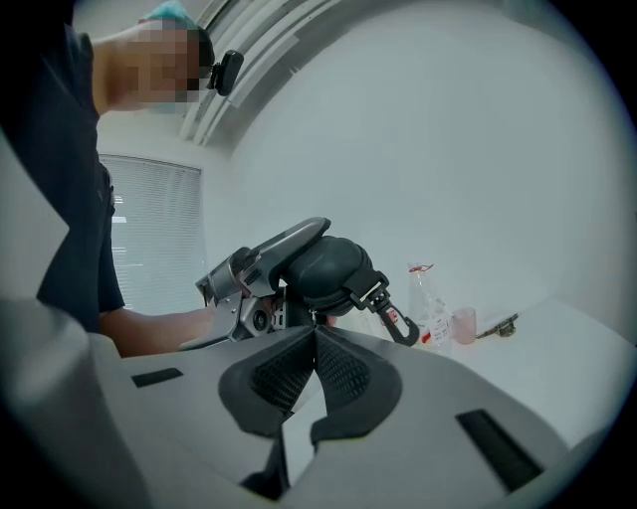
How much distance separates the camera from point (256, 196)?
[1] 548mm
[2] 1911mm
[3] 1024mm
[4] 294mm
3

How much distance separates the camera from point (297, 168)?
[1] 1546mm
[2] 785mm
2

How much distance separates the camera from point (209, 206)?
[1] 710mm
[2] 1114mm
2

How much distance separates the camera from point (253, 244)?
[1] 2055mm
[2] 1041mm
2

